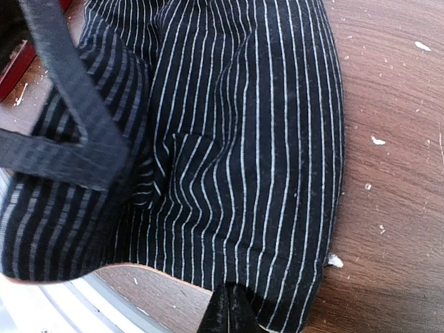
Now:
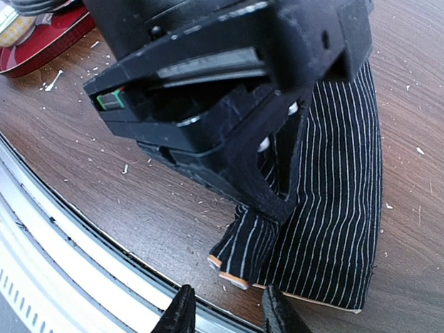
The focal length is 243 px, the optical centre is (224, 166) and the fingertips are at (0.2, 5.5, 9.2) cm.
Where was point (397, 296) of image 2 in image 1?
[410, 302]
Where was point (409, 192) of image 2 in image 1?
[414, 112]
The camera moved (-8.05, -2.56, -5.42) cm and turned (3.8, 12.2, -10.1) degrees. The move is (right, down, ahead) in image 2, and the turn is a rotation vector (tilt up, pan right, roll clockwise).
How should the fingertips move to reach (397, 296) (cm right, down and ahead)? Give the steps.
Same point in image 1: (410, 302)
Lens distortion: too large to triangulate
Estimated depth ≈ 13.3 cm
Right of the camera ≈ 13.1 cm
Down from the camera ≈ 9.9 cm
From the fingertips = (right, down, depth) - fingertips = (13.1, 9.9, 13.3) - (0.2, 5.5, 9.2) = (12.9, 4.4, 4.1) cm
Between the fingers? no
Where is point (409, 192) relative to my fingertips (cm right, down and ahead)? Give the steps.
Same point in image 1: (414, 112)
Lens distortion: too large to triangulate
Estimated depth ≈ 15.6 cm
Right of the camera ≈ 14.9 cm
Down from the camera ≈ 2.1 cm
From the fingertips = (right, down, depth) - fingertips = (14.9, 2.1, 15.6) - (0.2, 5.5, 9.2) = (14.7, -3.4, 6.4) cm
Between the fingers? no
